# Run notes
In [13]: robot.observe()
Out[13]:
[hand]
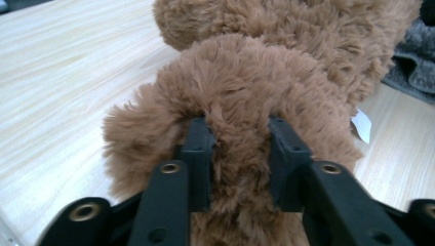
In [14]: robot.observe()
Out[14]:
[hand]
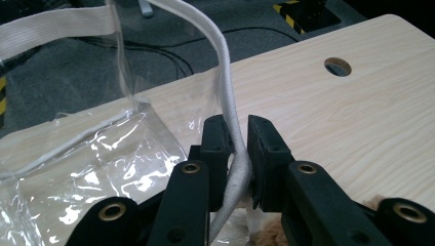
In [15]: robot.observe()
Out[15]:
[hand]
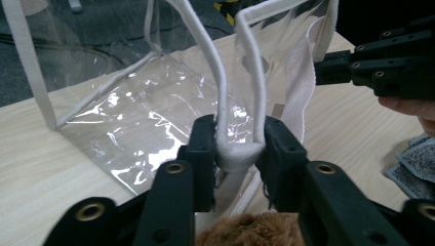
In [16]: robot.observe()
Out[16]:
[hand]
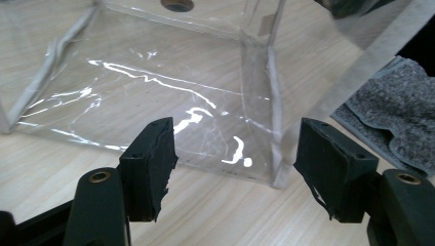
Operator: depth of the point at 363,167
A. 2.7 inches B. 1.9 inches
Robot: A. 2.7 inches
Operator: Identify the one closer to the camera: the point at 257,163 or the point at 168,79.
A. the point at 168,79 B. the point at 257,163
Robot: B. the point at 257,163
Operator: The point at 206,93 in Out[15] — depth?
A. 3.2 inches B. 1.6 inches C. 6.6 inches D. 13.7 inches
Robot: D. 13.7 inches
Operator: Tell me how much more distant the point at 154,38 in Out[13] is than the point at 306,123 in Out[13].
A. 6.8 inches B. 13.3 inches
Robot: A. 6.8 inches
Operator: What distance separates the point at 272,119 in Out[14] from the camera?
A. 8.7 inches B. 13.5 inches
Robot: B. 13.5 inches
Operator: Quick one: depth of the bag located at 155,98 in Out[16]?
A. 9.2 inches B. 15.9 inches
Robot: A. 9.2 inches
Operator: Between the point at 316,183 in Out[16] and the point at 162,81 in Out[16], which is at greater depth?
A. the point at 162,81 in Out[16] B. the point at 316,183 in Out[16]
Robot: A. the point at 162,81 in Out[16]
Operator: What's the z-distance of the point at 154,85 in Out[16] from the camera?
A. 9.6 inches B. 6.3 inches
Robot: A. 9.6 inches
